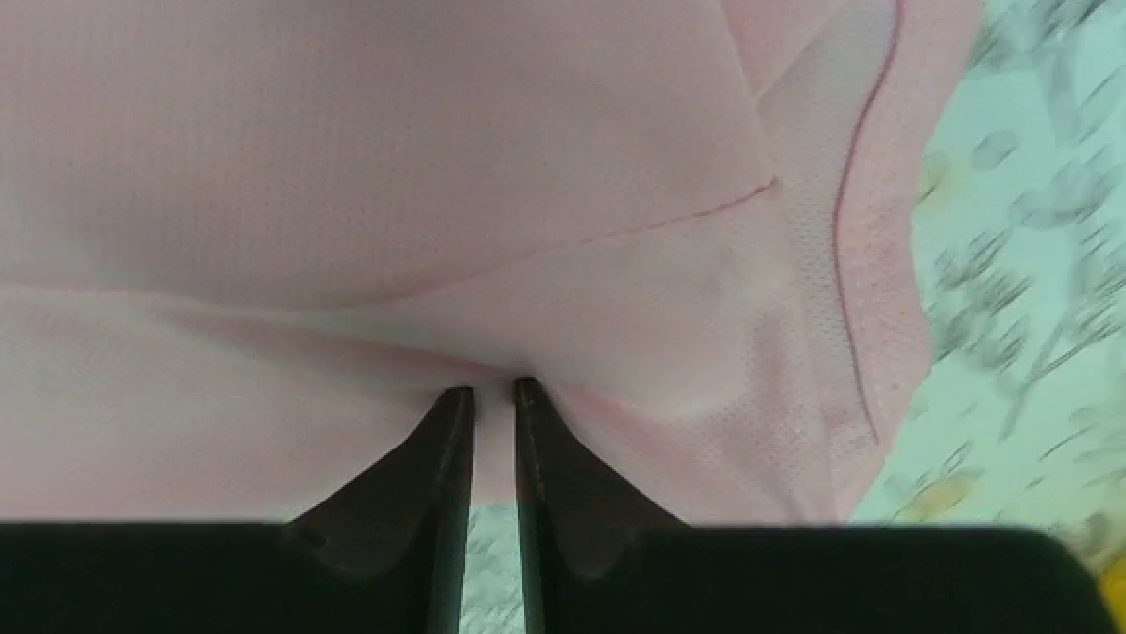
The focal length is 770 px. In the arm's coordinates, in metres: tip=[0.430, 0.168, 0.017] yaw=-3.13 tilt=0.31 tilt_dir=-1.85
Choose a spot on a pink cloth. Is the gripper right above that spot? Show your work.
Pink cloth: pixel (287, 124)
Spot straight below the gripper: (491, 394)
Gap right in the image ≈ -0.030 m
Gap up in the image ≈ 0.055 m
Image right, in the arm's axes = (cos(yaw), sin(yaw)) = (cos(-3.13), sin(-3.13)) = (-1.000, -0.012)
Image up, in the arm's axes = (-sin(yaw), cos(yaw)) = (0.012, -1.000)
Move = gap right × image right + gap up × image up = -0.030 × (-1.000, -0.012) + 0.055 × (0.012, -1.000) = (0.031, -0.055) m
Target = tip + move = (0.430, 0.168) + (0.031, -0.055) = (0.461, 0.113) m
Distance to move = √(0.031² + (-0.055)²) = 0.063 m
Lined up (within 0.02 m)? 0.063 ≥ 0.02, so no
